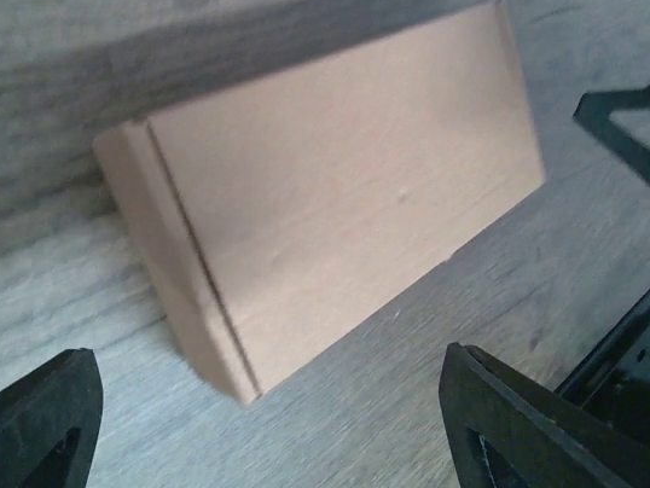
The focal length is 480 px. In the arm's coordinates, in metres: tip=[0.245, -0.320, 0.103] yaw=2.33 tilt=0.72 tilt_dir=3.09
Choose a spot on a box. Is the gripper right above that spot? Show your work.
Box: pixel (285, 198)
Spot straight below the gripper: (132, 304)
Gap right in the image ≈ 0.032 m
Gap up in the image ≈ 0.038 m
Image right, in the arm's axes = (cos(yaw), sin(yaw)) = (cos(2.33), sin(2.33)) = (-0.688, 0.725)
Image up, in the arm's axes = (-sin(yaw), cos(yaw)) = (-0.725, -0.688)
Move = gap right × image right + gap up × image up = 0.032 × (-0.688, 0.725) + 0.038 × (-0.725, -0.688) = (-0.050, -0.003) m
Target = tip + move = (0.245, -0.320) + (-0.050, -0.003) = (0.195, -0.323) m
Distance to move = √((-0.050)² + (-0.003)²) = 0.050 m
Lined up (within 0.02 m)? 0.050 ≥ 0.02, so no
